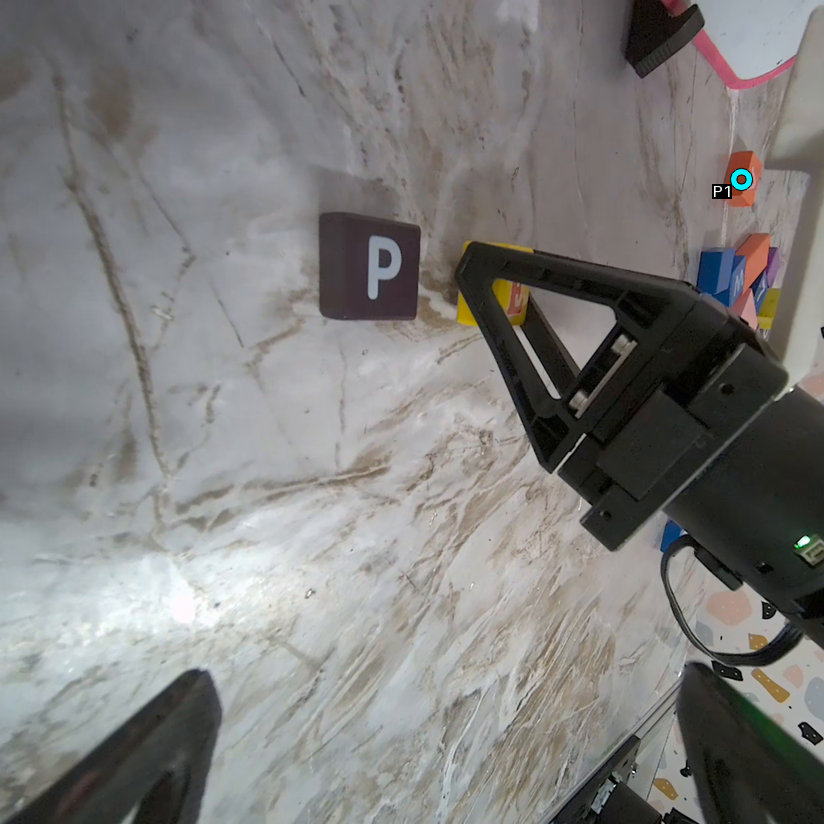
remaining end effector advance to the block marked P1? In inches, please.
12.7 inches
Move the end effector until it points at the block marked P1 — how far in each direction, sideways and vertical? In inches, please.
8.6 inches to the right, 3.5 inches up
